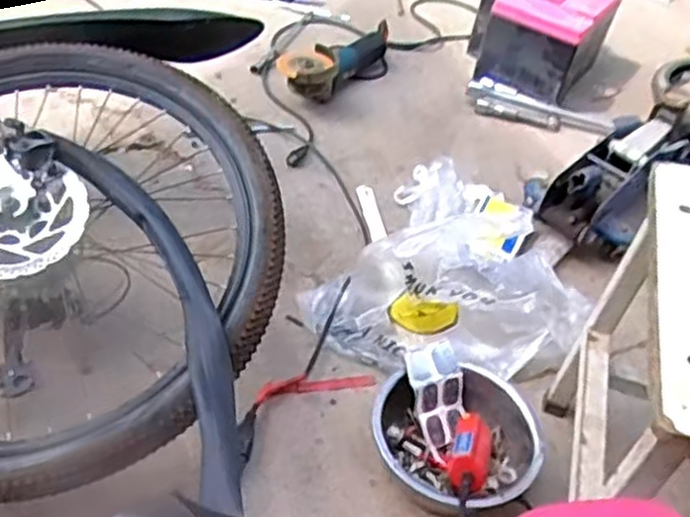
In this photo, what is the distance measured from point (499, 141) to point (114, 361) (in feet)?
2.603

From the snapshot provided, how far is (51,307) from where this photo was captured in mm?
889

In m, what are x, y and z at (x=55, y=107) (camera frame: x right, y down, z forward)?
(-0.497, -0.259, 1.282)

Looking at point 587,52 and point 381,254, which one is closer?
point 381,254

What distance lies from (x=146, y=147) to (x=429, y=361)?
65.8cm

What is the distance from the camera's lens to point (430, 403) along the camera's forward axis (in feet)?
2.880

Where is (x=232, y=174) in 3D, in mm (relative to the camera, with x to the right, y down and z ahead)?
(-134, -100, 905)

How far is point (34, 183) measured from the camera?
32.12 inches

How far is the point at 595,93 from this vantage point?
1625 mm

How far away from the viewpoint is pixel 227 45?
3.625ft

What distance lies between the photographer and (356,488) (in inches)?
33.52

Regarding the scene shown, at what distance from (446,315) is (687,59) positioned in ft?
3.809

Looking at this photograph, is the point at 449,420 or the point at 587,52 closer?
the point at 449,420

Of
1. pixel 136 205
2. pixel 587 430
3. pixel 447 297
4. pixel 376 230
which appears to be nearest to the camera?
pixel 587 430

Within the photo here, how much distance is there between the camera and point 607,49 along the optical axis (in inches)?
71.76

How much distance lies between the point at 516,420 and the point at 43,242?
0.569 metres

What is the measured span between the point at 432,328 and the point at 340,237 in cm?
24.3

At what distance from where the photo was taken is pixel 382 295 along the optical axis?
3.308 feet

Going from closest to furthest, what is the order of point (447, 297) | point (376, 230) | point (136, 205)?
point (136, 205)
point (447, 297)
point (376, 230)

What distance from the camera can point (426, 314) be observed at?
3.148 feet

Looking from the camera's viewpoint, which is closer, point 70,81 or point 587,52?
point 70,81

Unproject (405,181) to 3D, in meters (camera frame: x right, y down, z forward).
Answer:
(0.098, -0.124, 1.246)

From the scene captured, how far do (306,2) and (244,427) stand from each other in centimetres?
108.9
